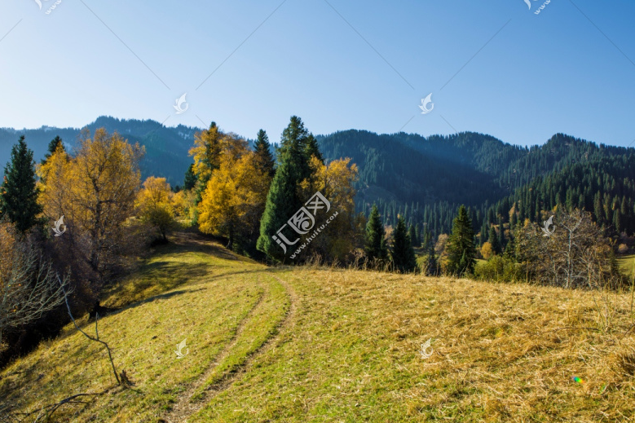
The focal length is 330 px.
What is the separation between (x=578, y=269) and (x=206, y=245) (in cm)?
4064

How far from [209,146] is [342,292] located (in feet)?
137

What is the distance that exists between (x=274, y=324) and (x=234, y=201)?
30189 millimetres

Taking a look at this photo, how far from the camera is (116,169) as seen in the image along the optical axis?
25.9m

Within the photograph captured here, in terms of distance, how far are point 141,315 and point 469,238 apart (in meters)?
52.0

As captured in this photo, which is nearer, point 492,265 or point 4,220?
point 4,220

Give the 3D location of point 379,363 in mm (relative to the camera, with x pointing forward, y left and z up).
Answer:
(7608, -1432, -3542)

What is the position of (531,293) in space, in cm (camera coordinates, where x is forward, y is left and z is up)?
(937, -596, -229)

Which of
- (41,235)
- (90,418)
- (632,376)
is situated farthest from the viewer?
(41,235)

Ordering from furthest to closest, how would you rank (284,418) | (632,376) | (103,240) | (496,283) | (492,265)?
1. (492,265)
2. (103,240)
3. (496,283)
4. (284,418)
5. (632,376)

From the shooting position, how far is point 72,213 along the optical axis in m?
24.8

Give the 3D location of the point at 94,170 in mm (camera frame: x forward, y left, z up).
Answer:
(25124, 17323, 3138)

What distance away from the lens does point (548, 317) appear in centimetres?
718

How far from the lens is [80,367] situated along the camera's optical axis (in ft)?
45.3

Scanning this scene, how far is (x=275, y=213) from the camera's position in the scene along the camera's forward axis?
3453cm

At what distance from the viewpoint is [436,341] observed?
767cm

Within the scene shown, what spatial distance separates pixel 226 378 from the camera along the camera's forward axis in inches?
346

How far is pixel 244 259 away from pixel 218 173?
12.0m

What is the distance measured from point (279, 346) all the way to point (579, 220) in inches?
1064

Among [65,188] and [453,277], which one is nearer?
[453,277]

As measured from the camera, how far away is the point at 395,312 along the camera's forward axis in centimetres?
1014

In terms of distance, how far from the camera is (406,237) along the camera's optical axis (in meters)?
58.1

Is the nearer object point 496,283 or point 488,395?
point 488,395
